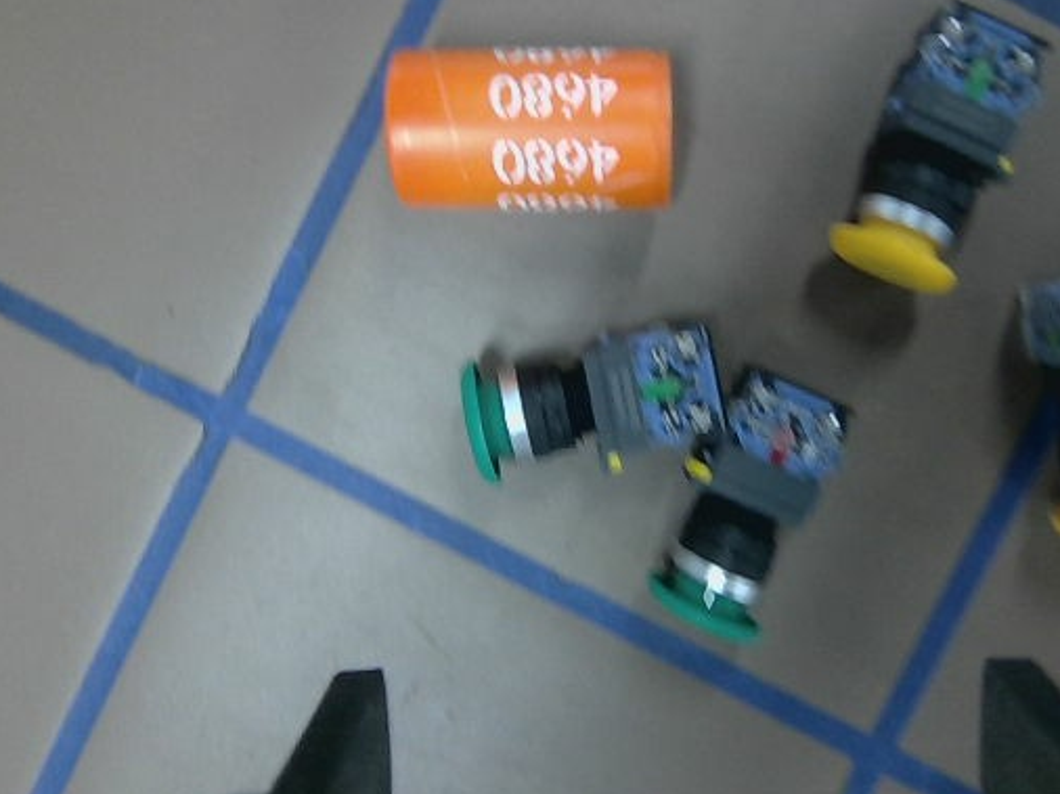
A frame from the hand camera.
> Give me the range from the camera to the orange cylinder. In mm, please. Answer in JSON.
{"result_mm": 270}
> How wide do my fingers need to spread to hold the orange cylinder, in mm? Answer in JSON.
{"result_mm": 46}
> what length is the orange cylinder
In mm, please. Answer in JSON.
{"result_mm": 80}
